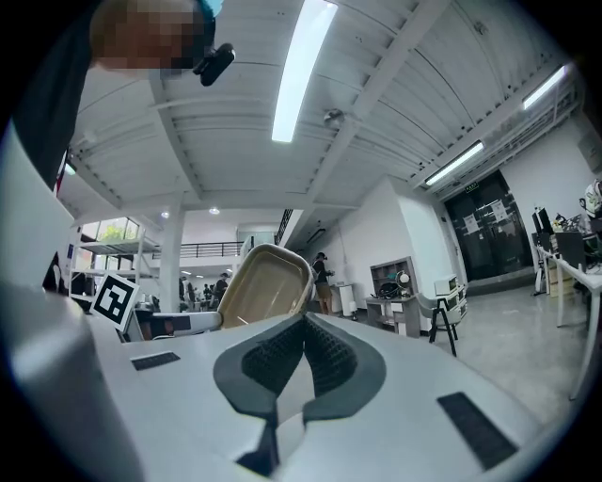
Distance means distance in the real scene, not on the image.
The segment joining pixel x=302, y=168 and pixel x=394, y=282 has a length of 2.61 m.
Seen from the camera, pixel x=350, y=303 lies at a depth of 2.97 m.
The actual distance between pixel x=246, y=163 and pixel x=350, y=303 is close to 3.40 m.
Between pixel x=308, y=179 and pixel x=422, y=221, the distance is 2.52 m.
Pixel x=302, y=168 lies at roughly 2.28 m from the camera.
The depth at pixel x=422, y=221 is 2.46 m.
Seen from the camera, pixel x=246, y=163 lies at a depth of 2.00 m.
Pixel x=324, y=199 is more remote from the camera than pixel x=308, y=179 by 0.63 m.
